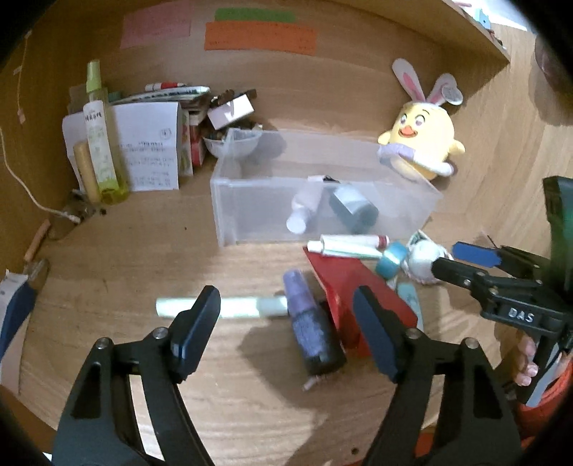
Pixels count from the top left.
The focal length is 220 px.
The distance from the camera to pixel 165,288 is 174 mm.
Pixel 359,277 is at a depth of 180 mm.
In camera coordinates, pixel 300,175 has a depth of 349 mm.
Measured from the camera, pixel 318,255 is 214 mm away.
